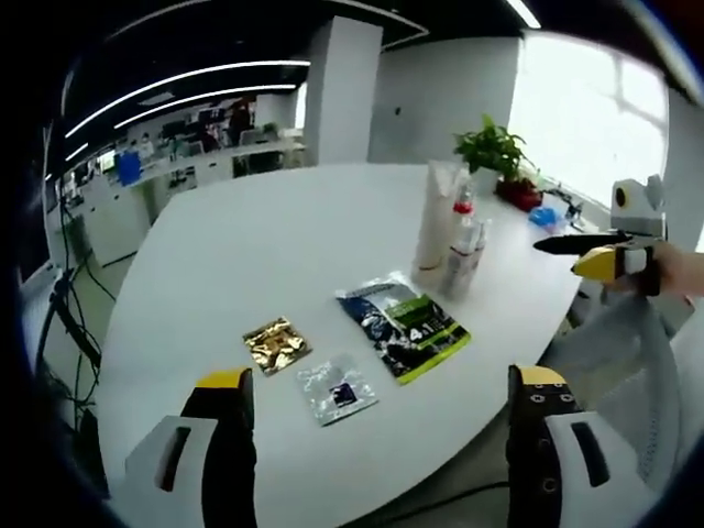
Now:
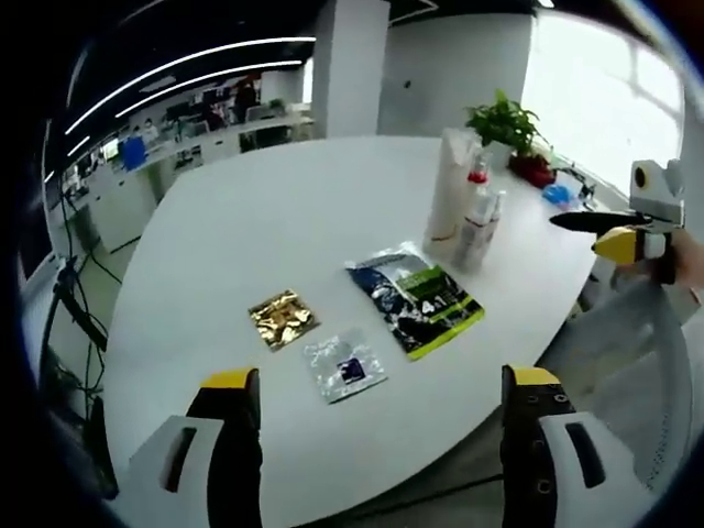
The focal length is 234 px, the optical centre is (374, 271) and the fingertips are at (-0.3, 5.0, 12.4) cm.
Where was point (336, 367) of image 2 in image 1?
[328, 392]
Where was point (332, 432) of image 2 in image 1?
[326, 453]
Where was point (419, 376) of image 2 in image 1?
[409, 399]
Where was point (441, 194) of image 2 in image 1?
[428, 225]
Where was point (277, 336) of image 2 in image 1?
[271, 361]
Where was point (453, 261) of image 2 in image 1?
[440, 289]
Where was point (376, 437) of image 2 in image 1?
[369, 457]
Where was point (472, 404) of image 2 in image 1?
[460, 424]
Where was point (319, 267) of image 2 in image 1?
[310, 295]
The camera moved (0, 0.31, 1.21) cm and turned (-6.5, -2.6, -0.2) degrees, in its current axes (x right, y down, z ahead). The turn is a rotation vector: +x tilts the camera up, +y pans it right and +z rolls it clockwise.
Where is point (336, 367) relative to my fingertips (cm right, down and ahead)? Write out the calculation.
Match in image 1: (328, 392)
Lens distortion: too large to triangulate
Depth by eye ≈ 20.5 cm
Right of the camera ≈ -3.6 cm
Down from the camera ≈ 9.1 cm
From the fingertips = (right, down, depth) - fingertips = (-3.6, 9.1, 20.5) - (-0.3, 5.0, 12.4) = (-3.3, 4.1, 8.1) cm
Would closing now pinch that exact spot? no
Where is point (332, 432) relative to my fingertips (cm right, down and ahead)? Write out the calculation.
Match in image 1: (326, 453)
Lens distortion: too large to triangulate
Depth by eye ≈ 15.8 cm
Right of the camera ≈ -3.5 cm
Down from the camera ≈ 13.5 cm
From the fingertips = (right, down, depth) - fingertips = (-3.5, 13.5, 15.8) - (-0.3, 5.0, 12.4) = (-3.2, 8.5, 3.4) cm
Would closing now pinch that exact spot? no
